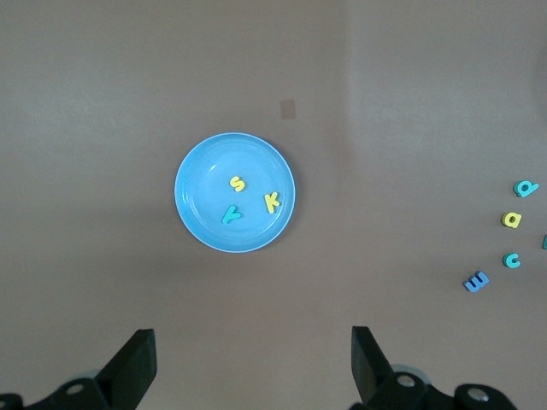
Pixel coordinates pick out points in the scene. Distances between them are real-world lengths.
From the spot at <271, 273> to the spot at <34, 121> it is 480 mm.
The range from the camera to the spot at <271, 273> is 585 mm.
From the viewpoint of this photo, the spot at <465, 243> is 567 mm away.
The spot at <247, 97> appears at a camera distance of 541 mm.
